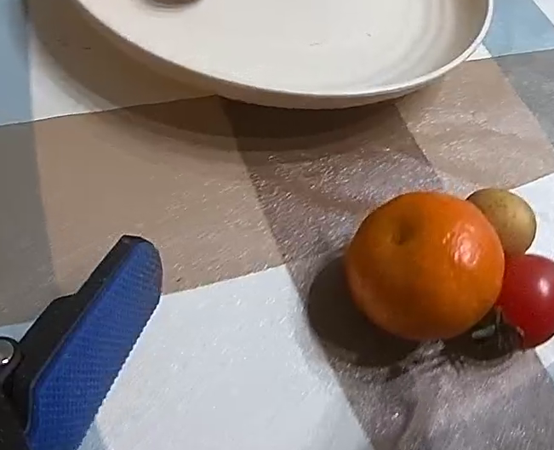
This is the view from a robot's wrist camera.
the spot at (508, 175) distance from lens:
190 millimeters.
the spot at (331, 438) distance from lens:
136 millimeters.
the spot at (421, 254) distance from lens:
125 millimeters.
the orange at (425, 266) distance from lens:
124 millimeters.
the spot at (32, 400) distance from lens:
74 millimeters.
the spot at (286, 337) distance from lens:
147 millimeters.
